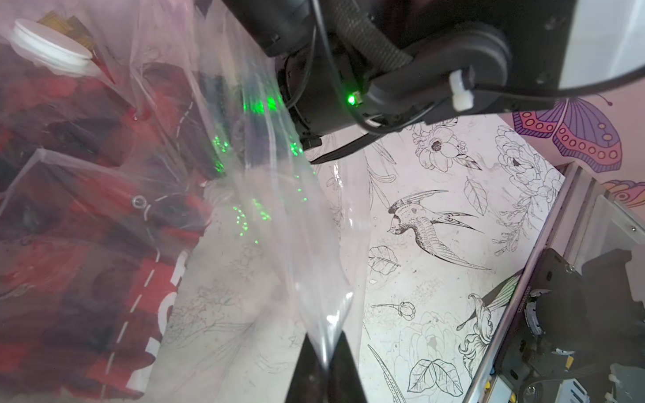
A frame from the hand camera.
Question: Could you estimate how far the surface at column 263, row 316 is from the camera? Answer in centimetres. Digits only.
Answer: 31.5

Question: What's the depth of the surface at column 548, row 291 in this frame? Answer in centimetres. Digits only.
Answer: 38.2

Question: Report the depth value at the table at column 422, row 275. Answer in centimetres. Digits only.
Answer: 37.7

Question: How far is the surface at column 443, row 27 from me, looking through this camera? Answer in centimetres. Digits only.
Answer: 11.5

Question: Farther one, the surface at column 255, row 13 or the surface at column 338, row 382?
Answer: surface at column 255, row 13

